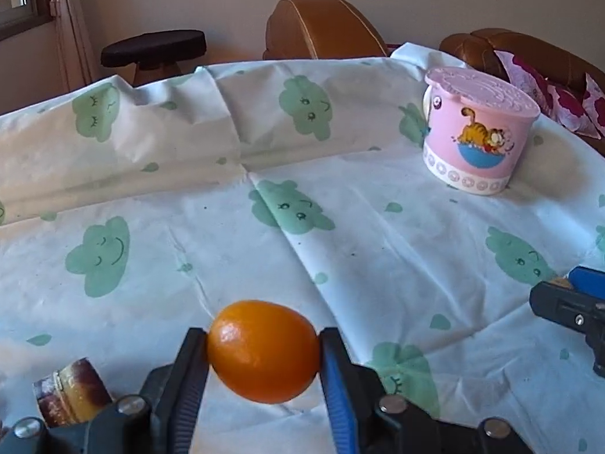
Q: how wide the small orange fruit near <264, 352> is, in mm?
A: 36 millimeters
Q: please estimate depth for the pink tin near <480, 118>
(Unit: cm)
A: 21.2 centimeters
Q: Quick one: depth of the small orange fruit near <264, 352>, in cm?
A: 10.3 centimeters
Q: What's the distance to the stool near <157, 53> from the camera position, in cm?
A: 159.0 centimeters
